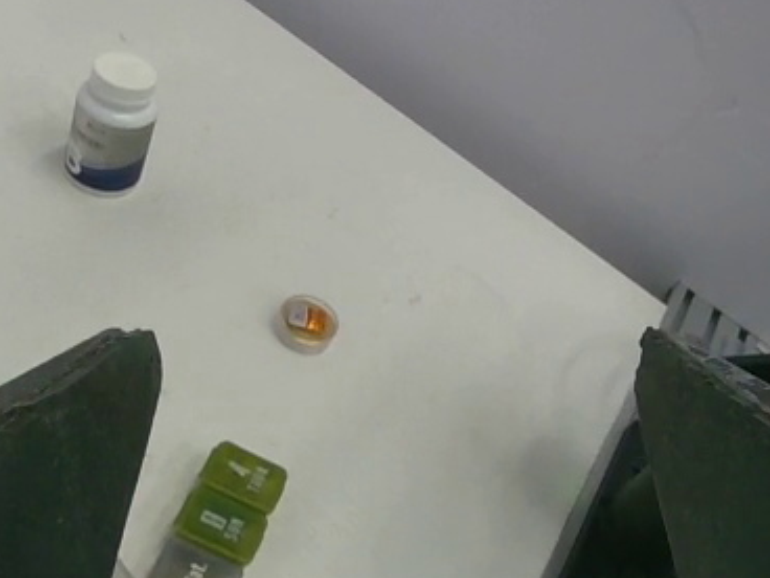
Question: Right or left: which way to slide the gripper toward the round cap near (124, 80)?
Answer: The round cap near (124, 80)? left.

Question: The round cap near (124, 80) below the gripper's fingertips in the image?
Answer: No.

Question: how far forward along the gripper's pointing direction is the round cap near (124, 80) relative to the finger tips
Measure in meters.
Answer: Estimated 0.315 meters.

